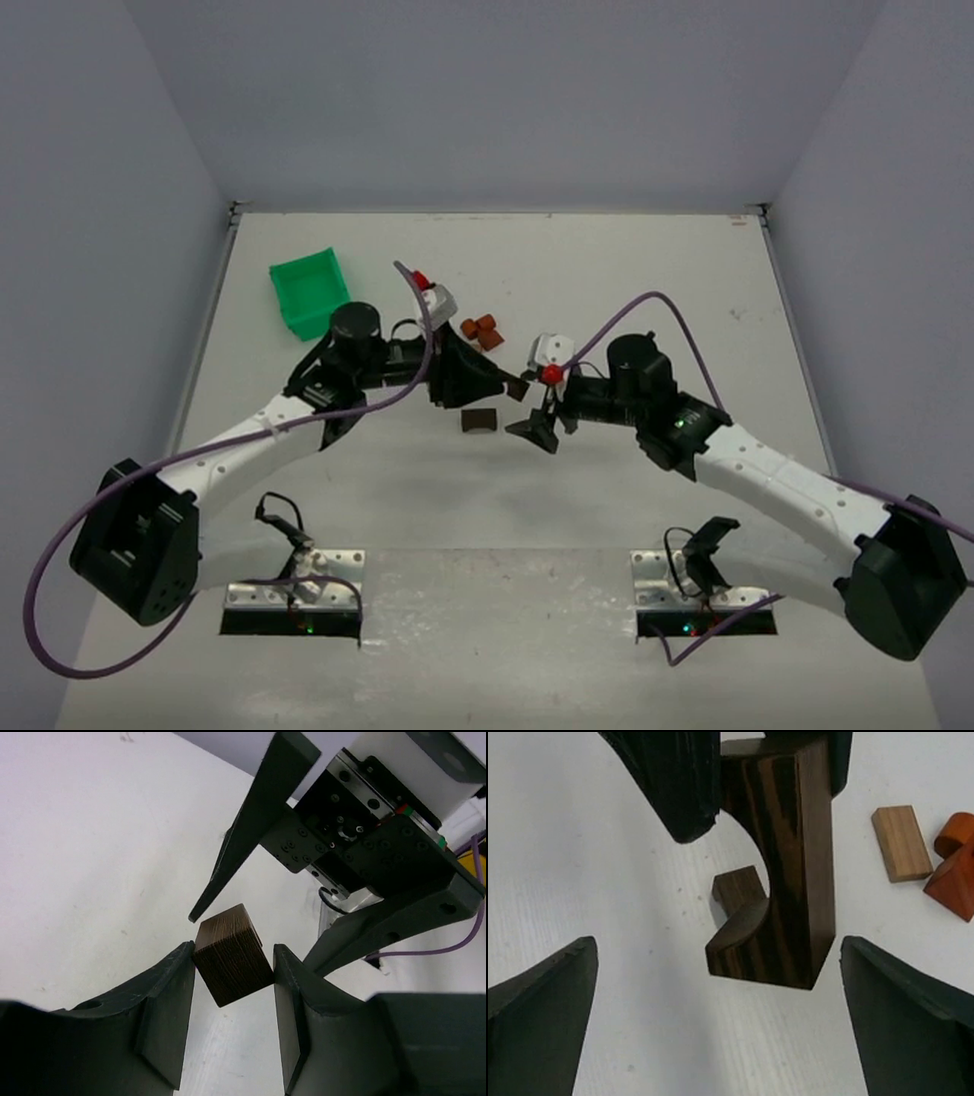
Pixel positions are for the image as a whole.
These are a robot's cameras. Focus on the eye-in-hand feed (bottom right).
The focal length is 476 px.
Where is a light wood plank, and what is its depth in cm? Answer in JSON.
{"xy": [901, 842], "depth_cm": 36.1}
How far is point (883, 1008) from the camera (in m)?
0.100
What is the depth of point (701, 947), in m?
0.326
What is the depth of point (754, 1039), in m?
0.307
